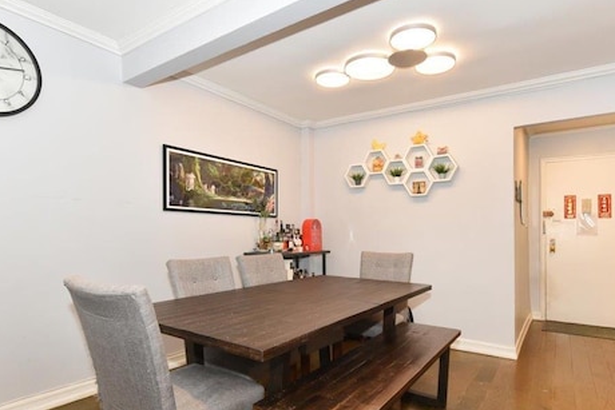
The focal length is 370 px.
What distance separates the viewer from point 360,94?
367 cm

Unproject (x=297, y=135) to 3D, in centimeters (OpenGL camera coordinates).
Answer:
(-13, 84, -458)

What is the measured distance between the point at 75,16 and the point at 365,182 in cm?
295

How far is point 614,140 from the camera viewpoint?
14.3ft

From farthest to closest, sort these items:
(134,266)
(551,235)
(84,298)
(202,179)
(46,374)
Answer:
1. (551,235)
2. (202,179)
3. (134,266)
4. (46,374)
5. (84,298)

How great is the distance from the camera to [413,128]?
13.0ft

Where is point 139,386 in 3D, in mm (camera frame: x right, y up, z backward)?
(-571, -620, -1221)

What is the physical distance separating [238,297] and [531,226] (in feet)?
13.3

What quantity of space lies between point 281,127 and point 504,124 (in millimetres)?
2291

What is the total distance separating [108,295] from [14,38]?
2042mm

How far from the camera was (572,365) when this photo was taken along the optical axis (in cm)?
305

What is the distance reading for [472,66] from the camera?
3.05 m

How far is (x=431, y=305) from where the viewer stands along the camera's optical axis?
3726 mm

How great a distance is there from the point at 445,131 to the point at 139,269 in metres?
3.10

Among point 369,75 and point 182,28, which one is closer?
point 182,28

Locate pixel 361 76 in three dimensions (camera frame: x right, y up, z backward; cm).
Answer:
(41, 96, -286)

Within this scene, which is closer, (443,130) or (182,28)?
(182,28)

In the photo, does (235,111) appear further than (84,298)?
Yes

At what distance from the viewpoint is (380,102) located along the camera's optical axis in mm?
3883

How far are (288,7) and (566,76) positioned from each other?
2594 mm

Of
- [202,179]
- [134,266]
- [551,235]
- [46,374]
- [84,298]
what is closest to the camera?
[84,298]

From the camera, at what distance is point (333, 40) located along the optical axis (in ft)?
8.67

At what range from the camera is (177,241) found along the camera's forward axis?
3088 mm
